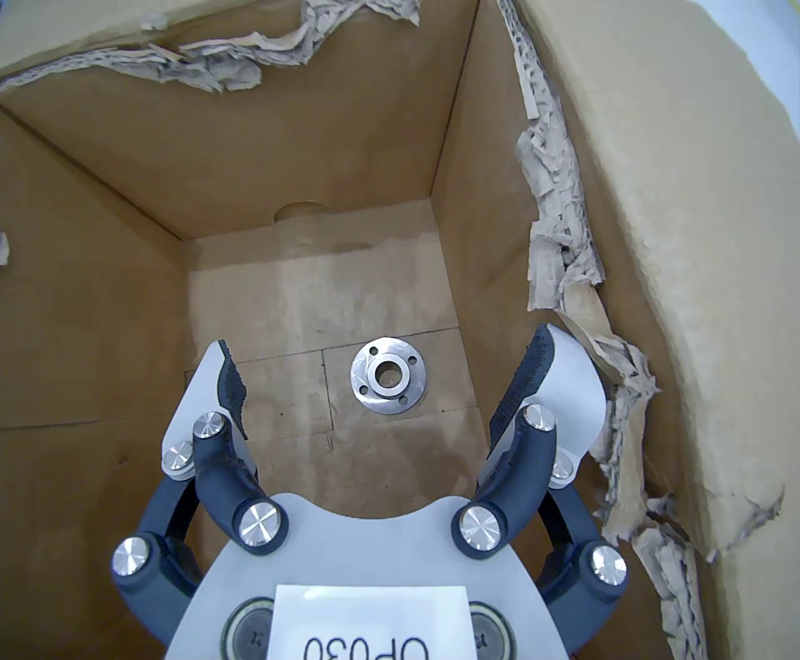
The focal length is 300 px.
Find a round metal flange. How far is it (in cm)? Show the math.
Pixel: (387, 372)
Edge pixels: (388, 337), (388, 414)
Size in the image = 414 - 337 = 77 px
Physical size: about 5.6 cm
Depth = focal length * physical size / size in the image = 300 * 5.6 / 77 = 21.8 cm
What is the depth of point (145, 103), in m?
0.135
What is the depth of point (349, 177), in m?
0.212
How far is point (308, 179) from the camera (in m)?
0.207
